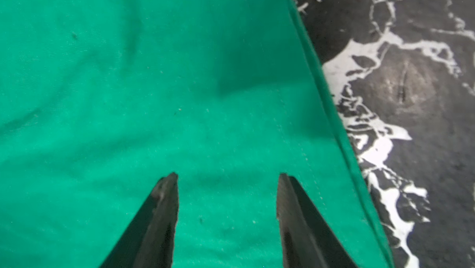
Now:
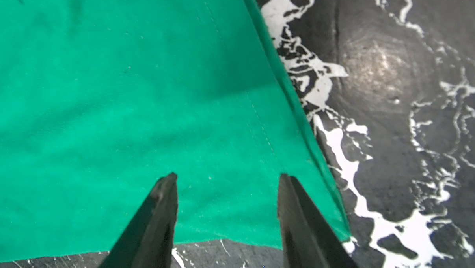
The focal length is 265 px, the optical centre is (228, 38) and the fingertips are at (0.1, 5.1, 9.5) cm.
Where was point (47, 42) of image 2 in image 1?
[98, 78]
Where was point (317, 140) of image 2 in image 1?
[371, 198]
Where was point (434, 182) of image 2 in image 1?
out of view
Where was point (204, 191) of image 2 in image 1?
[247, 233]
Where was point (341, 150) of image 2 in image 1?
[395, 209]
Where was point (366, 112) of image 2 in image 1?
[426, 175]
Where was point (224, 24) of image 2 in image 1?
[281, 77]
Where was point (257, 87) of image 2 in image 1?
[312, 140]
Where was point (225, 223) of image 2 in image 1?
[267, 266]
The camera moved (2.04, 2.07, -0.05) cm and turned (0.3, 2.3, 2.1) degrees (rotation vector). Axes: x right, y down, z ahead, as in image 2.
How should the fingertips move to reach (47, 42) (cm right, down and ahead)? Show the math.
Match in image 1: (98, 78)
Lens distortion: small
With the camera's turn undone = (98, 78) rotated by (-0.3, -2.3, -2.1) degrees = (86, 85)
Shift in y = 85 - 42 = 43 px
Pixels from centre = 85 - 38 = 47 px
Depth = (focal length × move down - pixels from centre × move ahead) / shift = (265 × 2.07 - 47 × (-0.05)) / 43 = (548.55 - (-2.35)) / 43 = 550.9 / 43 = 12.8 cm
Right of the camera = (x - centre x) × depth / focal length = (47 - 228) × 12.8 / 265 = -8.7 cm
Down from the camera = (y - centre y) × depth / focal length = (42 - 38) × 12.8 / 265 = 0.2 cm
From the fingertips = (right, down, depth) - fingertips = (-8.7, 0.2, 12.8) - (0.1, 5.1, 9.5) = (-8.8, -4.9, 3.3) cm
Between the fingers? no
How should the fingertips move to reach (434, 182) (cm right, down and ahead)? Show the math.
Match in image 1: out of view, so can't triangulate
Depth ≈ 11.2 cm
Right of the camera ≈ 8.7 cm
Down from the camera ≈ 5.6 cm
From the fingertips = (right, down, depth) - fingertips = (8.7, 5.6, 11.2) - (0.1, 5.1, 9.5) = (8.6, 0.5, 1.7) cm
Between the fingers? no
